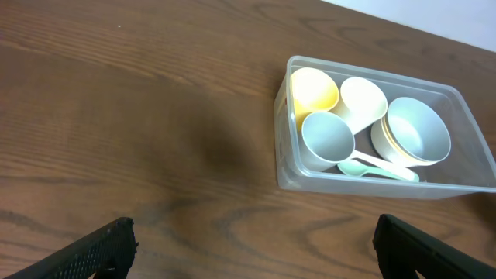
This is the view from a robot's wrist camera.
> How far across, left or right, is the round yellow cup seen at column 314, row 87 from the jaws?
right 9.9 centimeters
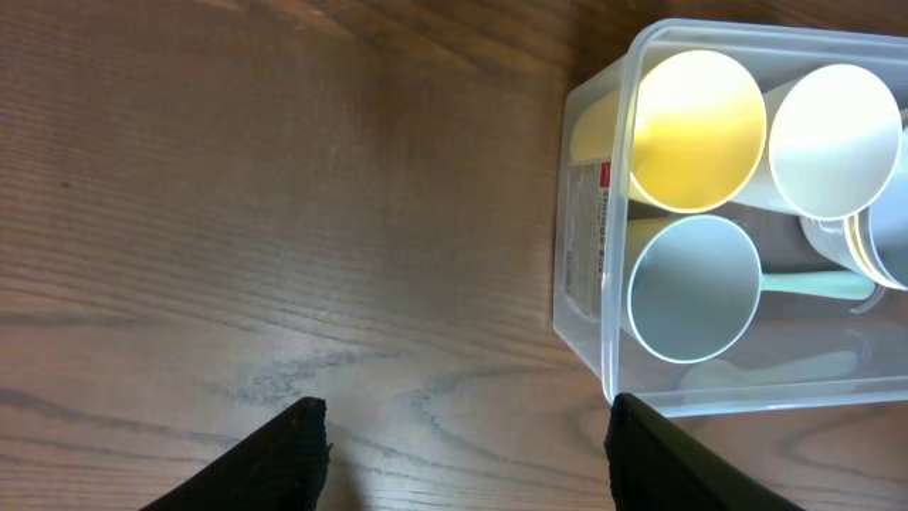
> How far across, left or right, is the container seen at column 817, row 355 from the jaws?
right 28.3 centimeters
